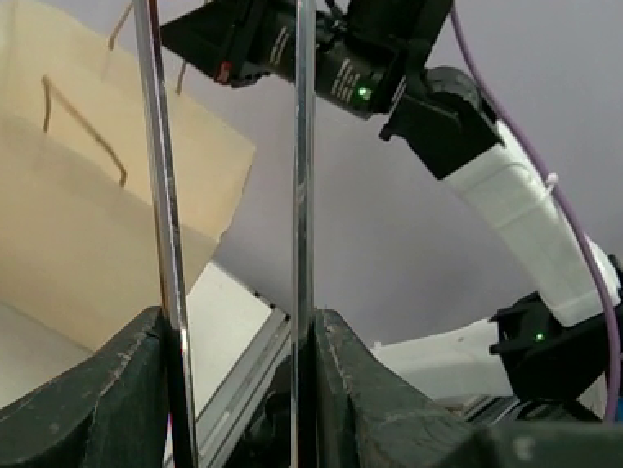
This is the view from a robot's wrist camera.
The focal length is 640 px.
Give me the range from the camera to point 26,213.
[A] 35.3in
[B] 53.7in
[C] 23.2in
C

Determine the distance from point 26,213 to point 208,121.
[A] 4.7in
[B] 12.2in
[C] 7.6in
C

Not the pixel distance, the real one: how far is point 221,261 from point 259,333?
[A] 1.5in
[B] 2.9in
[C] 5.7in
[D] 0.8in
C

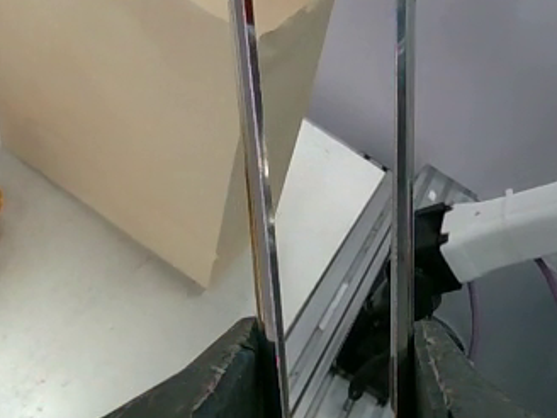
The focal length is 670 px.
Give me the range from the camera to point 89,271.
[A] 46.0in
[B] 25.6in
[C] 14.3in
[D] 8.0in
B

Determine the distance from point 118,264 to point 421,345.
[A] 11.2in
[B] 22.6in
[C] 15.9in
B

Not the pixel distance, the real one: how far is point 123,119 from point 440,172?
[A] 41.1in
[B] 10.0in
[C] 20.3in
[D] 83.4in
C

